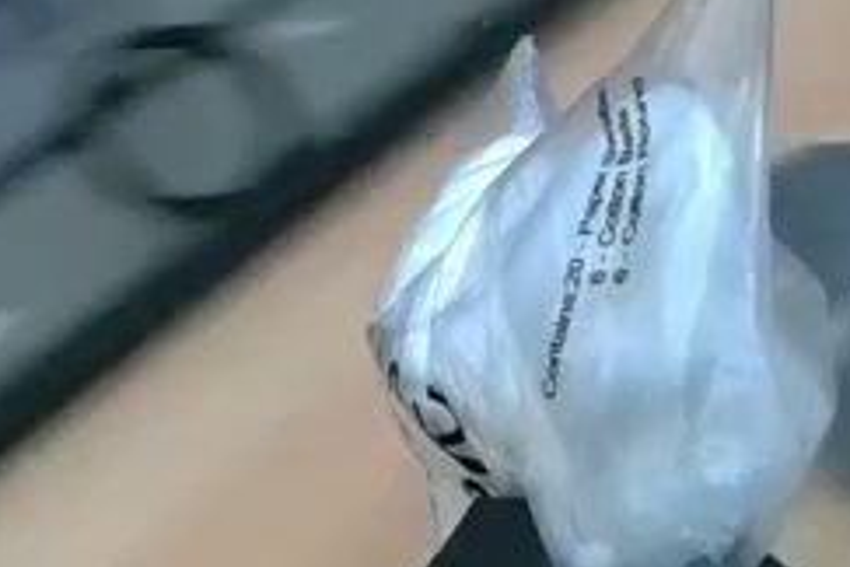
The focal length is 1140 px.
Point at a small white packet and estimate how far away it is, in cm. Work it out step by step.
Position in the image: (617, 316)
Endpoints: (426, 452), (831, 393)
Span in the image = √((831 − 426)² + (452 − 393)²) = 409 px
Physical span ≈ 3.8 cm
Depth = focal length × physical span / span in the image = 1140 × 3.8 / 409 = 10.6 cm
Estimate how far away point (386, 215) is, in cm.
46.9
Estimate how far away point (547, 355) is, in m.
0.10
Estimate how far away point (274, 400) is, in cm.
41.7
